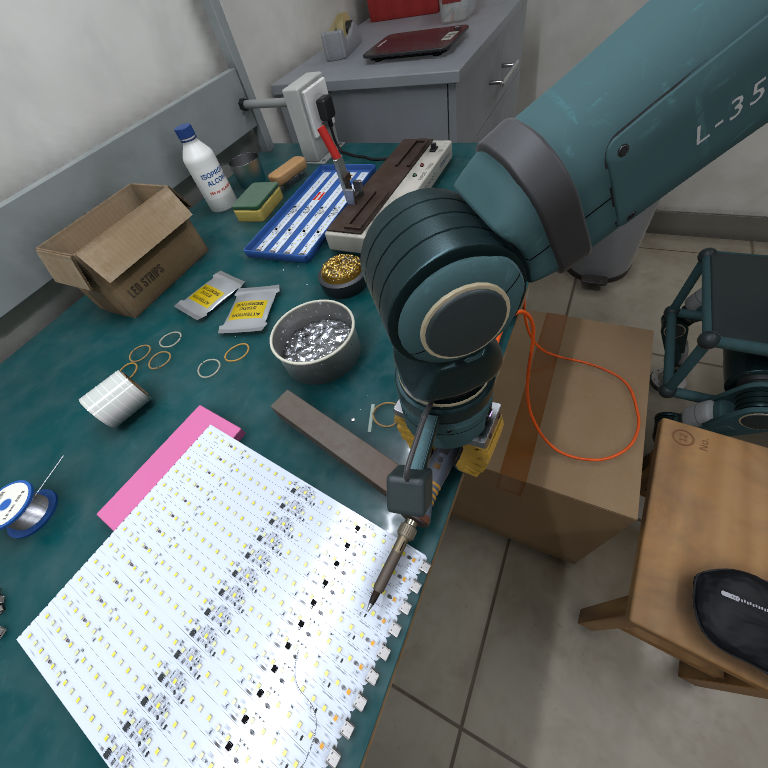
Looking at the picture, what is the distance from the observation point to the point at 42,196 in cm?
56.1

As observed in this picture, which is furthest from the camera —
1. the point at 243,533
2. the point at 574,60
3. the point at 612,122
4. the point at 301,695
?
the point at 574,60

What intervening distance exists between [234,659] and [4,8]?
89.6 centimetres

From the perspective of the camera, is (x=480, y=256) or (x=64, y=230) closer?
(x=480, y=256)

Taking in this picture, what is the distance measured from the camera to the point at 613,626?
2.313ft

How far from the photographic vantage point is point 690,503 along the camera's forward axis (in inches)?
23.89

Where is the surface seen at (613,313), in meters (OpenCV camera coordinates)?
(0.878, -0.270, 1.371)

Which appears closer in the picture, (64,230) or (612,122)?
(612,122)

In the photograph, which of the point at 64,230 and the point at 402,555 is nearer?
the point at 402,555

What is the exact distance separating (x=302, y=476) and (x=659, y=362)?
1333 millimetres

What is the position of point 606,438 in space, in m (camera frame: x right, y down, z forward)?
(0.419, 0.103, 0.675)

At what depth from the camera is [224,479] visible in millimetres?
375

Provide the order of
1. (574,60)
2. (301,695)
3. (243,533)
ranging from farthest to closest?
(574,60) → (243,533) → (301,695)

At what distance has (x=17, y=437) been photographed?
0.482 m

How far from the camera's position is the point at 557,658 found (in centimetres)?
82.4

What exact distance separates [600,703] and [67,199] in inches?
55.41

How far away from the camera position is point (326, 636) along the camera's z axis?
0.941ft

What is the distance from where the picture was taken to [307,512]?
34.5cm

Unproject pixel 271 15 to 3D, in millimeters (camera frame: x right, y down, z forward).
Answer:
(-279, -914, 889)

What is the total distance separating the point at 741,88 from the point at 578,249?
68 mm

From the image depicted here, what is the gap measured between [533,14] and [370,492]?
5.616 feet

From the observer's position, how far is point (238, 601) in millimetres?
309

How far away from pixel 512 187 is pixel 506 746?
106.4 cm
